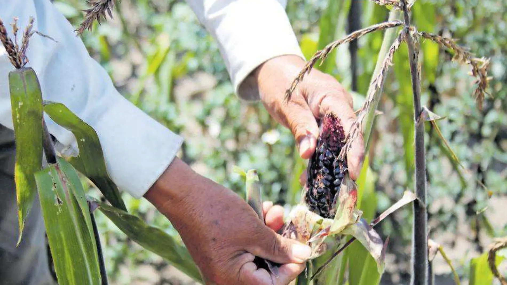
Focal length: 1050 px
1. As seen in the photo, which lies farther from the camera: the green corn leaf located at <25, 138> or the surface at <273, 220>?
surface at <273, 220>
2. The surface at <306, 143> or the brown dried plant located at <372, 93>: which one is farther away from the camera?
surface at <306, 143>
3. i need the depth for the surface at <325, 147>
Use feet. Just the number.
5.8
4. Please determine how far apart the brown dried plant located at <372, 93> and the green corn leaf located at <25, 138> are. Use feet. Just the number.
1.6
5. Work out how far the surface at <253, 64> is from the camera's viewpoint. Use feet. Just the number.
6.6
